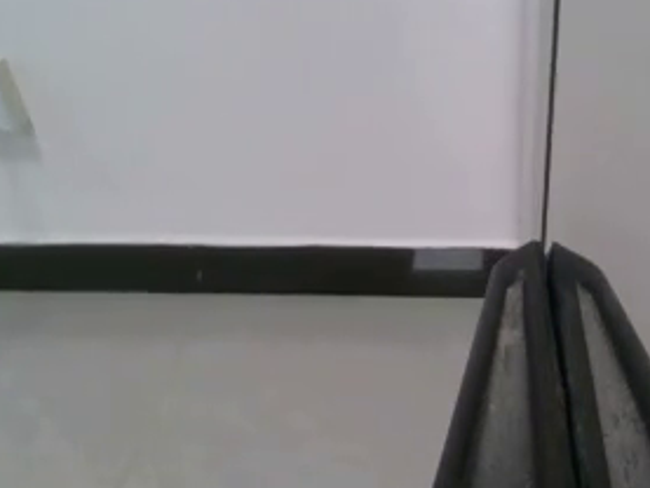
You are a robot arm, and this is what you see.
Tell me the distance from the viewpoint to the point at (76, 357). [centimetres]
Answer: 86.7 cm
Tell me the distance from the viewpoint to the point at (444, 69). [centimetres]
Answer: 72.2 cm
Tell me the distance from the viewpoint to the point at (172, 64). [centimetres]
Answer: 77.7 cm
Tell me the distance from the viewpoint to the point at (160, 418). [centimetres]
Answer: 79.0 cm
